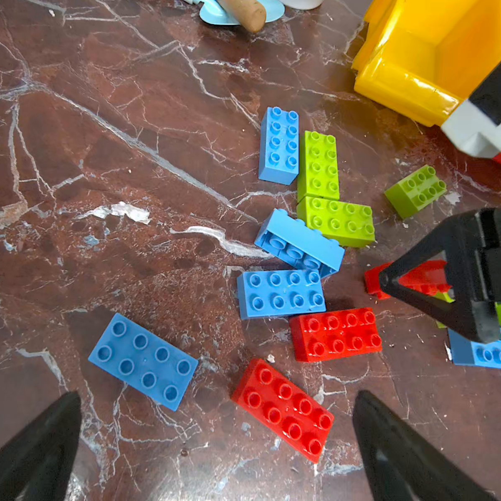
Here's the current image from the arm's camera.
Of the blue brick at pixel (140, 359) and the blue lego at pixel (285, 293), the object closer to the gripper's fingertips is the blue brick.
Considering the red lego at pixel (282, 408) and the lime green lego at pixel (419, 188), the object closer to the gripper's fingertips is the red lego.
